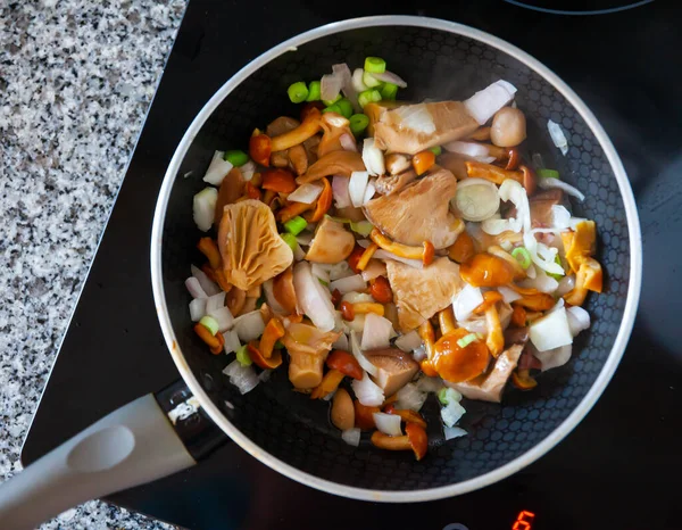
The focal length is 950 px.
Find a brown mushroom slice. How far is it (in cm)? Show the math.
Location: (423, 126)
Edges: (374, 134), (473, 118)
Apparent size = √((473 − 374)² + (134 − 118)²) = 100 px
Physical size ≈ 5.3 cm
Depth = focal length × physical size / apparent size = 950 × 5.3 / 100 = 50.4 cm
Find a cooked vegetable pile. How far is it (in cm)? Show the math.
Location: (391, 255)
Edges: (200, 241), (599, 268)
Apparent size = √((599 − 200)² + (268 − 241)²) = 400 px
Physical size ≈ 21.7 cm
Depth = focal length × physical size / apparent size = 950 × 21.7 / 400 = 51.5 cm
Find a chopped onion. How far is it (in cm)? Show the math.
Location: (490, 100)
Edges: (471, 114), (513, 85)
Apparent size = √((513 − 471)² + (114 − 85)²) = 51 px
Physical size ≈ 2.7 cm
Depth = focal length × physical size / apparent size = 950 × 2.7 / 51 = 50.3 cm
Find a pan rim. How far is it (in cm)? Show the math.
Location: (525, 455)
Edges: (171, 165), (617, 359)
Apparent size = √((617 − 171)² + (359 − 165)²) = 486 px
Physical size ≈ 23.5 cm
Depth = focal length × physical size / apparent size = 950 × 23.5 / 486 = 45.9 cm
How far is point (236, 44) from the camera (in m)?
0.510
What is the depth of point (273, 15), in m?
0.512
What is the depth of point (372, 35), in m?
0.496
